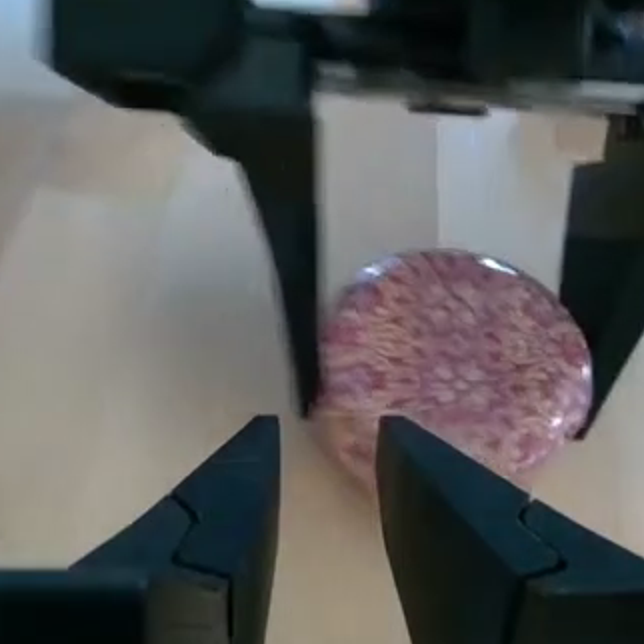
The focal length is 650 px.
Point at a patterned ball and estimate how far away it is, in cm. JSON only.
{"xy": [453, 341], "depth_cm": 14.7}
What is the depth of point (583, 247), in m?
0.173
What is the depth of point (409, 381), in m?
0.144
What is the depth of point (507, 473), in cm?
13.9
